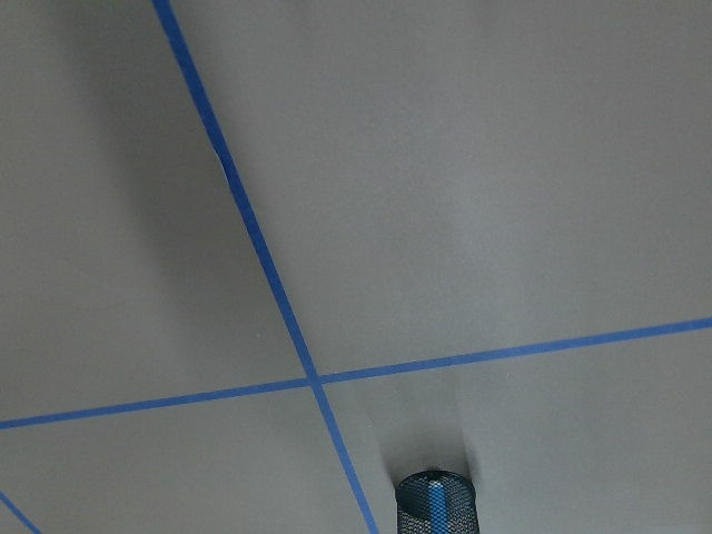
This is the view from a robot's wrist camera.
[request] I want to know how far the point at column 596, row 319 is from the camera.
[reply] 41.1 cm
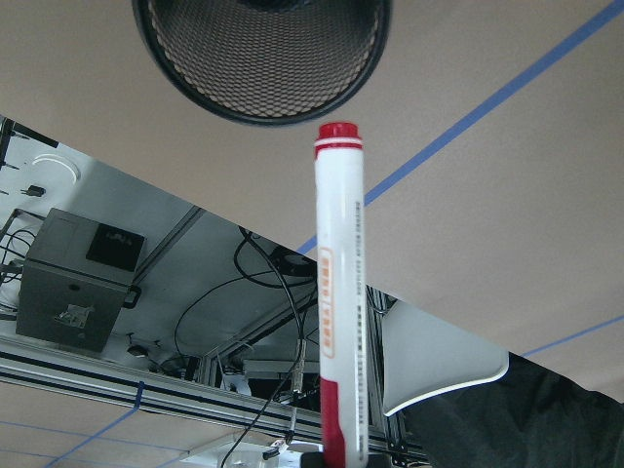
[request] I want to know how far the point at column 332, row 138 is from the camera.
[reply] 12.8 cm
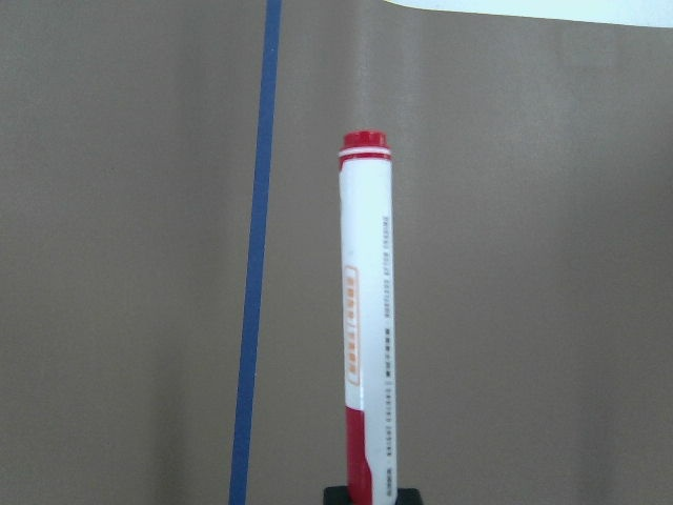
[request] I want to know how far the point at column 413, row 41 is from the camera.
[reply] 36.0 cm
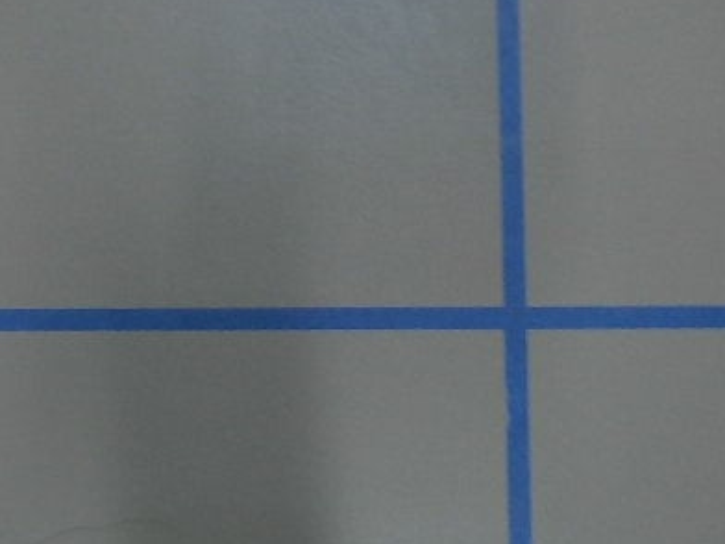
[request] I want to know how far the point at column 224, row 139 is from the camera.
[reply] 38.7 cm
